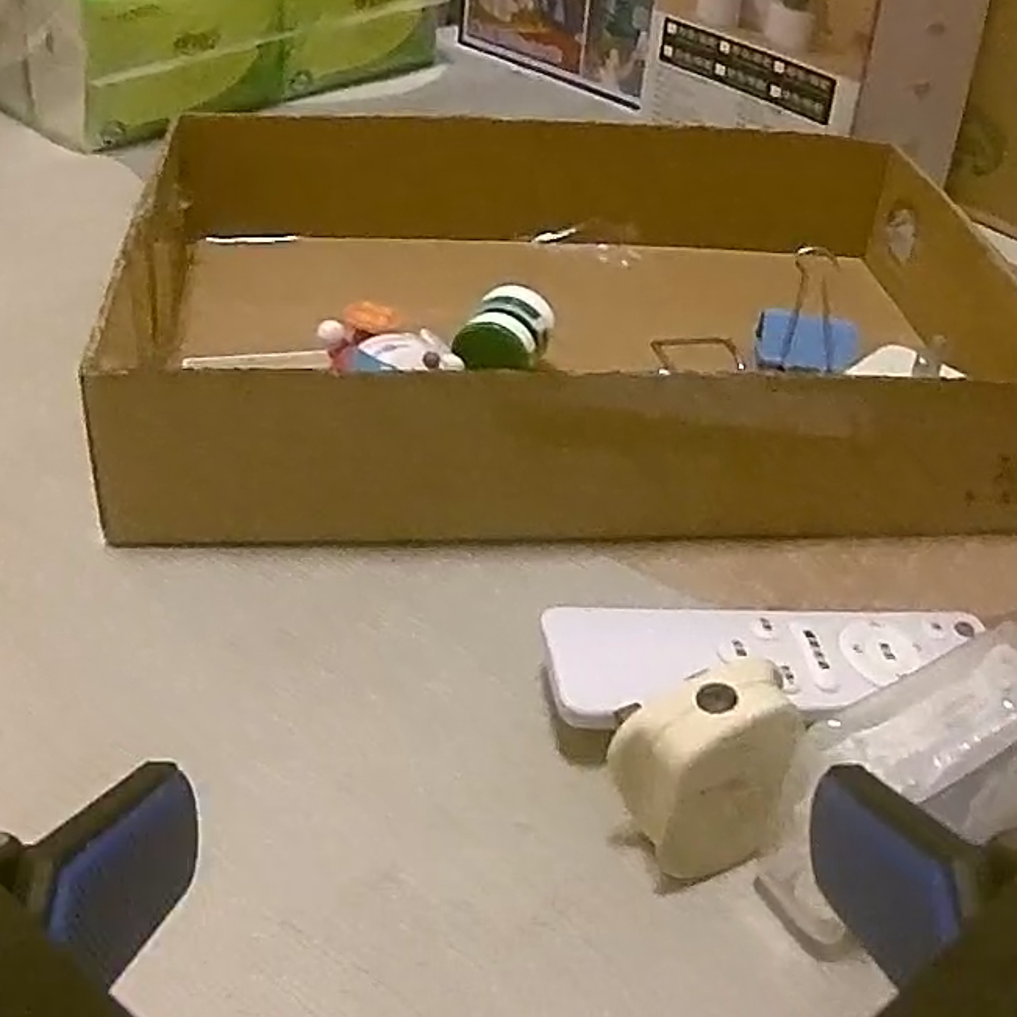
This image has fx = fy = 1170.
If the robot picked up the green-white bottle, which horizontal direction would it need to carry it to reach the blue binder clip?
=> right
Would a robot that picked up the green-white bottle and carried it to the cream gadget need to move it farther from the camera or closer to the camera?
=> closer
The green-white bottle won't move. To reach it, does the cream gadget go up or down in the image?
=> up
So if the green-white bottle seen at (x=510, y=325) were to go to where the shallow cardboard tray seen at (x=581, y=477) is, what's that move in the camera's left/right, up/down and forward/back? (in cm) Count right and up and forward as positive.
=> +2, -6, -7
